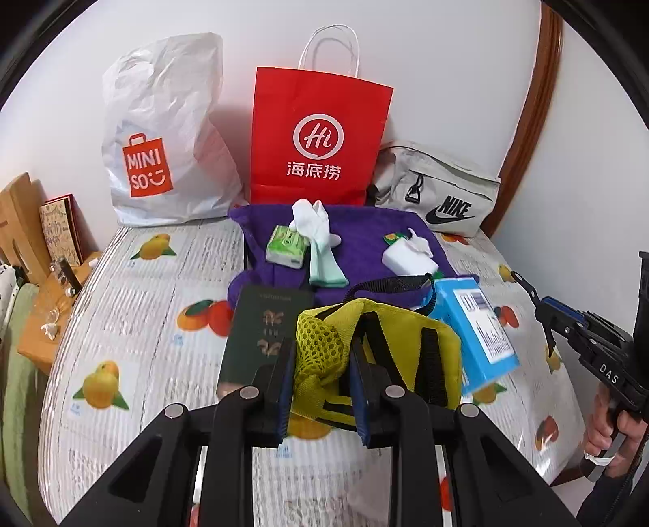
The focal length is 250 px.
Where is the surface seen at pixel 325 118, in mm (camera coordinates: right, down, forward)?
(8, -267, 347)

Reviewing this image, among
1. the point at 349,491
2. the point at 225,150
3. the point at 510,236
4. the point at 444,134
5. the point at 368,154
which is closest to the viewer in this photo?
the point at 349,491

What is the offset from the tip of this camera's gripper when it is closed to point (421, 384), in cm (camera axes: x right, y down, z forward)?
(5.4, 2.0, -1.3)

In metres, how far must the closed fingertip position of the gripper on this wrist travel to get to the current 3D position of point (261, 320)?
0.109

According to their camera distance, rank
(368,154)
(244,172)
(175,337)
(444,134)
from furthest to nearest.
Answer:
(444,134) > (244,172) > (368,154) > (175,337)

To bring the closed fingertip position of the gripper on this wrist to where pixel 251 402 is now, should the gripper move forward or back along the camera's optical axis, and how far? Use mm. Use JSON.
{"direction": "back", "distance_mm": 61}

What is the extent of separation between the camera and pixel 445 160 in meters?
0.435

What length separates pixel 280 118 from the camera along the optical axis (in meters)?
0.338

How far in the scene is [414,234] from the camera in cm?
42.3

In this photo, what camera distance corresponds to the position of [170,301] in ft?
0.938

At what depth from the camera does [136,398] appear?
191 mm

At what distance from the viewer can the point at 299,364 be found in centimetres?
10.6

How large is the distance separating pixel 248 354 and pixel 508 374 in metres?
0.377

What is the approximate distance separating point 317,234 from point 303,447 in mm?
256

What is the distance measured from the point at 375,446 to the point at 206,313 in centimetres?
27.4

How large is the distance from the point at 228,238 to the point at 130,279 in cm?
17.5

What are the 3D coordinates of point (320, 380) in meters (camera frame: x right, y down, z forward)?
(0.000, 0.044, 0.105)

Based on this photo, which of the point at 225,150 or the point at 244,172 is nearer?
the point at 225,150

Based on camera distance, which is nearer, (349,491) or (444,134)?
(349,491)

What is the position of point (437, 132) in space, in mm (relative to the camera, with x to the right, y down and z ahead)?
(291, -372, 490)

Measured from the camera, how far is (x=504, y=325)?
0.360 metres

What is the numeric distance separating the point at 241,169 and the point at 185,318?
0.327m

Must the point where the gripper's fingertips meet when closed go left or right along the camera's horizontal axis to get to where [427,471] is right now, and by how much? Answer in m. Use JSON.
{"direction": "right", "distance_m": 0.026}

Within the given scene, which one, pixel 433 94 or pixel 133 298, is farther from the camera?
pixel 433 94

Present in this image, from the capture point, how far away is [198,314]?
283mm

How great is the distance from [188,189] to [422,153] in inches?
17.09

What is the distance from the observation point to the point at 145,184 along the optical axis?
0.961 feet
